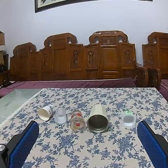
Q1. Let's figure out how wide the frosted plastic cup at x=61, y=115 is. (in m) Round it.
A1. 0.06 m

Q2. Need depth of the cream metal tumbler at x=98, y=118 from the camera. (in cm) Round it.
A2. 51 cm

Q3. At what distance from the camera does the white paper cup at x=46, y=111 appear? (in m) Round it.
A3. 0.59 m

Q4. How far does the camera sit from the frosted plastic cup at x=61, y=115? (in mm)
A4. 585 mm

